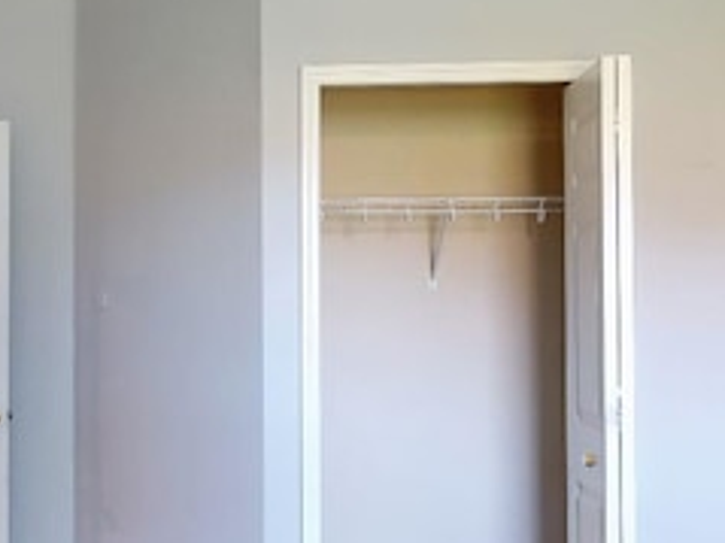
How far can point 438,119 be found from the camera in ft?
13.3

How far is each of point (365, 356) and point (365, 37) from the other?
1.27 m

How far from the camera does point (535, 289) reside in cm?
411

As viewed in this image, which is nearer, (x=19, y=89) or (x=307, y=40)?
(x=307, y=40)

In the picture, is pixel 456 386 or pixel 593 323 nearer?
pixel 593 323

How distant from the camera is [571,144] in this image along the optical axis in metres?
3.42

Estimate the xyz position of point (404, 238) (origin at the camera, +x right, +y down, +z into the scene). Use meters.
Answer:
(0.14, -0.12, 4.06)

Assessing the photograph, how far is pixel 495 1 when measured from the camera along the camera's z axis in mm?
3371

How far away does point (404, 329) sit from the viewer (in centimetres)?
405

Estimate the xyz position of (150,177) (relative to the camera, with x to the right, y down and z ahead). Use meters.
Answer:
(-0.76, -0.34, 3.64)

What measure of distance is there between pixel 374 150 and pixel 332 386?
0.91 meters

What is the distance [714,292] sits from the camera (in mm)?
3471

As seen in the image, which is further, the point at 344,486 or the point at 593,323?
the point at 344,486

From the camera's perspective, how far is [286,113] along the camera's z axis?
3279 millimetres

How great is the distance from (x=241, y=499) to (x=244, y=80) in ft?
4.40

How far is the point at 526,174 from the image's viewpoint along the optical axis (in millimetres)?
4089

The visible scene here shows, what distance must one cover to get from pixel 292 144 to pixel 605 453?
1.27 metres

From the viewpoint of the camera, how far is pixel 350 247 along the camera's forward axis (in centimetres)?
405

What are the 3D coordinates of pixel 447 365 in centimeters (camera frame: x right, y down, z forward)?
(30, 36, 406)

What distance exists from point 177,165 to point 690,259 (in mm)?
1646

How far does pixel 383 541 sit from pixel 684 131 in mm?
1782
